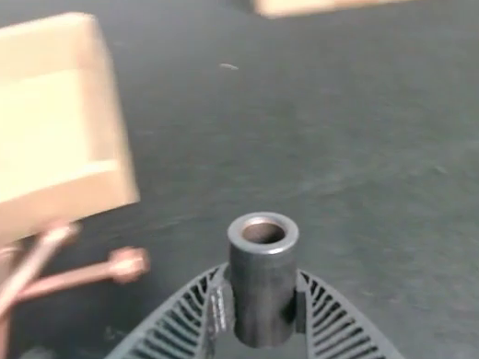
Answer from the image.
<question>I'm curious how wide the dark sleeve at pixel 262,257 is. Measure in mm. Answer in a sentence.</question>
<answer>The estimated width of the dark sleeve at pixel 262,257 is 20 mm.</answer>
<question>Quick one: depth of the dark sleeve at pixel 262,257, in mm? Answer in a sentence.</question>
<answer>The camera's distance to the dark sleeve at pixel 262,257 comes out to 114 mm.</answer>
<question>Sanity check: how long is the dark sleeve at pixel 262,257 really, in mm? Answer in a sentence.</question>
<answer>A ruler laid along the dark sleeve at pixel 262,257 would read about 42 mm.</answer>
